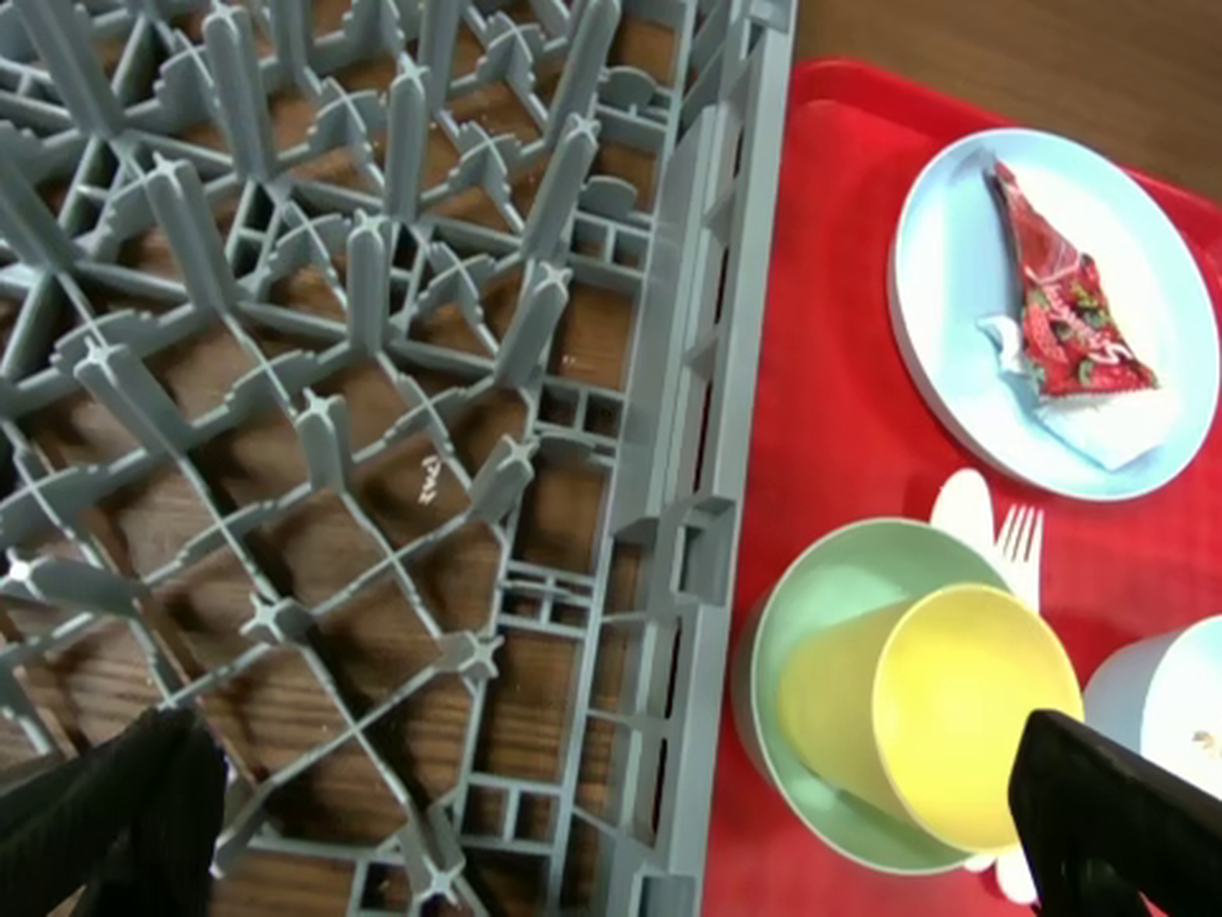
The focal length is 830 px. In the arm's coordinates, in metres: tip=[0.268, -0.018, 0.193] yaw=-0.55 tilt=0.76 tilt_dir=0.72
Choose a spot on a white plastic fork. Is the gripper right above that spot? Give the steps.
White plastic fork: at (1019, 538)
Spot straight below the gripper: (454, 703)
Error right in the image ~ 0.240 m
Error up in the image ~ 0.070 m
Image right, in the arm's axes = (cos(yaw), sin(yaw)) = (cos(-0.55), sin(-0.55)) = (0.853, -0.523)
Image up, in the arm's axes = (-sin(yaw), cos(yaw)) = (0.523, 0.853)
Move = error right * image right + error up * image up = 0.240 * (0.853, -0.523) + 0.070 * (0.523, 0.853) = (0.241, -0.066) m
Target = tip + move = (0.268, -0.018) + (0.241, -0.066) = (0.509, -0.084) m
Length of the move = sqrt(0.241**2 + (-0.066)**2) = 0.250 m
Lined up (within 0.02 m)? 0.250 >= 0.02, so no
